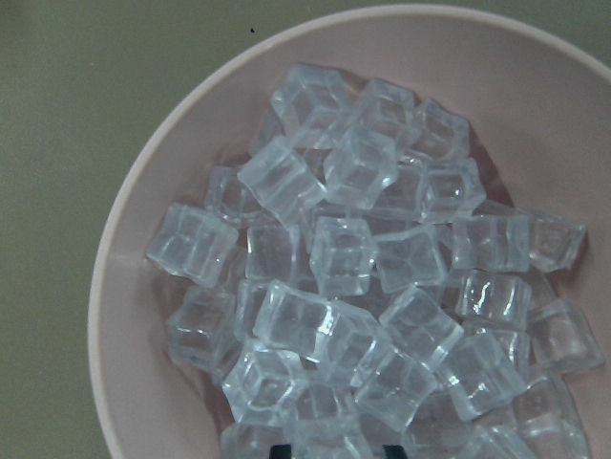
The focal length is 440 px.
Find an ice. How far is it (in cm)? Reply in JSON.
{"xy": [353, 287], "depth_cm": 16.7}
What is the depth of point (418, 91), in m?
0.177
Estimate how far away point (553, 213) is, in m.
0.183
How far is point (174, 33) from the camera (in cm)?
24.9
